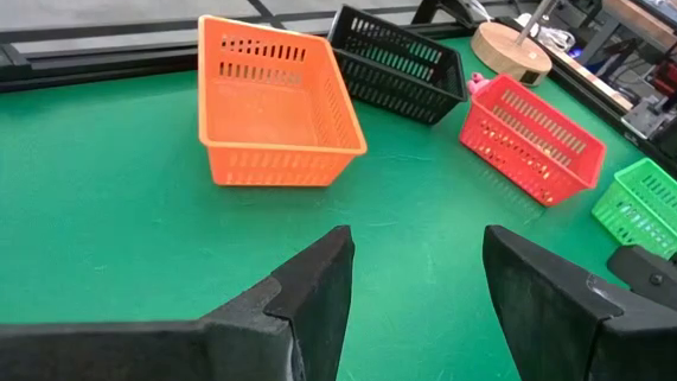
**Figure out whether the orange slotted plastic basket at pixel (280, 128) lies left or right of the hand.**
Left.

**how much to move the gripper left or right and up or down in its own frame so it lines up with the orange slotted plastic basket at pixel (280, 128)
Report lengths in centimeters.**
Left by 10.4 cm / down by 2.3 cm.

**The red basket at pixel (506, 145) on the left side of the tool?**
No.

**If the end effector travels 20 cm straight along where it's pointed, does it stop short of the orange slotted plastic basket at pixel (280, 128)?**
Yes.

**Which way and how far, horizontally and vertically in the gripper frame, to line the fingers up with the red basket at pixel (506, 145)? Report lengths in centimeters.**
Right by 12.2 cm / down by 5.3 cm.

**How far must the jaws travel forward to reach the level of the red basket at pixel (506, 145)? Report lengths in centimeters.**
Approximately 30.3 cm.

